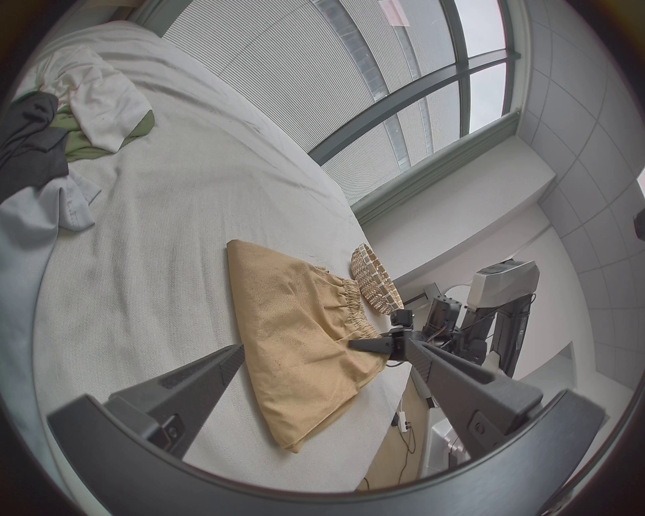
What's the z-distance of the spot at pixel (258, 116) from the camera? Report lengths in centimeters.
About 66.6 cm
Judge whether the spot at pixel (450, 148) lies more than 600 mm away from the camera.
Yes
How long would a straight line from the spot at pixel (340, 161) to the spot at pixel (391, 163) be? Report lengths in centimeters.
About 55.7 cm
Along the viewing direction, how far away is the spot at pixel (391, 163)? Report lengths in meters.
About 1.503 m
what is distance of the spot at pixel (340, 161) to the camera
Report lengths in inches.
About 53.4 in
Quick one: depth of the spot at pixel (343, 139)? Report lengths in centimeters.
About 117.3 cm
